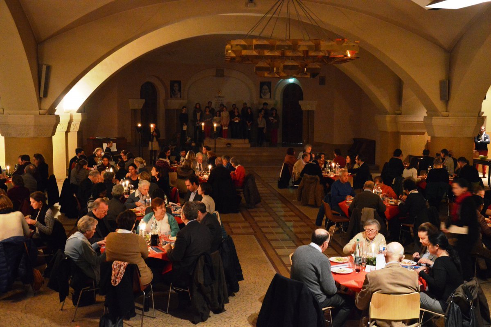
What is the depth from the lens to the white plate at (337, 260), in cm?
588.3
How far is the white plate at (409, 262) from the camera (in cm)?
569.1
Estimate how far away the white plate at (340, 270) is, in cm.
555.9
